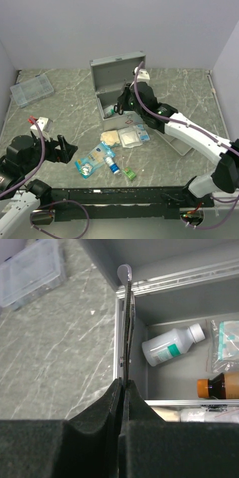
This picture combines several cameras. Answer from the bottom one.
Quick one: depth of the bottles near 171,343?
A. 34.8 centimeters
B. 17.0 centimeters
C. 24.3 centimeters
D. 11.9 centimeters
A
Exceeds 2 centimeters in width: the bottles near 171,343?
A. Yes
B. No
A
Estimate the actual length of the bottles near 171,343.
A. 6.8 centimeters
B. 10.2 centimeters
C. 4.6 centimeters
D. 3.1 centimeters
B
